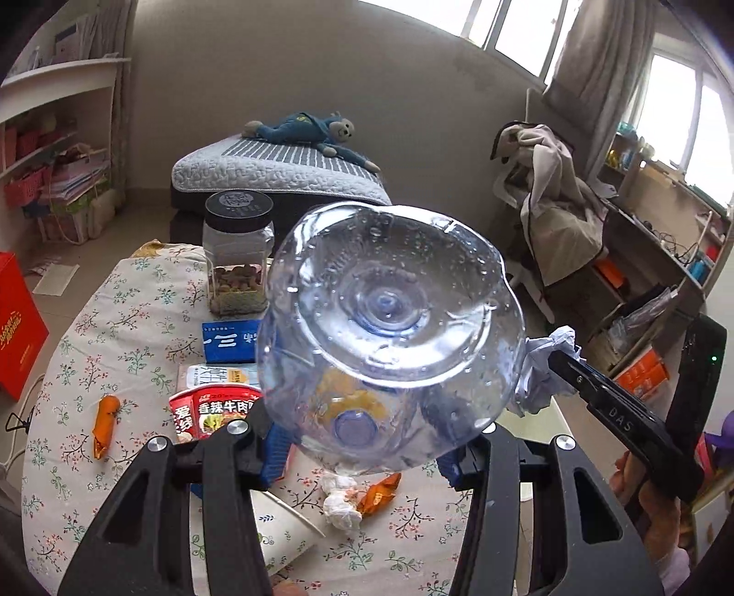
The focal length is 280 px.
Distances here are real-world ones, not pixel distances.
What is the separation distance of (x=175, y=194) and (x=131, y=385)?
0.507 metres

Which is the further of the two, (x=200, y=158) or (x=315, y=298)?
(x=200, y=158)

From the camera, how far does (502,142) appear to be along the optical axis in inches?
36.78

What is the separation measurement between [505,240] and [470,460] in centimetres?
157.0

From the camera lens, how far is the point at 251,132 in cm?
74.9

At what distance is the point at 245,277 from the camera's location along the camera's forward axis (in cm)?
36.6

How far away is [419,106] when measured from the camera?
989 mm

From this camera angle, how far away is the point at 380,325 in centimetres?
7.8

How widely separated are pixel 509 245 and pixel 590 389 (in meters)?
1.455

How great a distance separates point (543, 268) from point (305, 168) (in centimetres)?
86.9

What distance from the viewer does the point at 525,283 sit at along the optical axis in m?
1.218

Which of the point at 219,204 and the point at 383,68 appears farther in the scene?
the point at 383,68

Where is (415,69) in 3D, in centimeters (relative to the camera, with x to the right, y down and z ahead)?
(22.9, -98.0, 86.9)

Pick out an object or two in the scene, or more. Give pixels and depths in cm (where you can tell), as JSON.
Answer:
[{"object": "clear bottle", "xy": [390, 330]}, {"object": "table", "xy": [138, 294], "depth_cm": 36.3}]

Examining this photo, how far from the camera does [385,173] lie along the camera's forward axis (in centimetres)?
119.6

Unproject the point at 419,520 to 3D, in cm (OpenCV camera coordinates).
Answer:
(6.7, 24.7, 24.8)

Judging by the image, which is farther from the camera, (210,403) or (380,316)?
(210,403)

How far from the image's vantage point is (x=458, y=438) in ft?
0.224
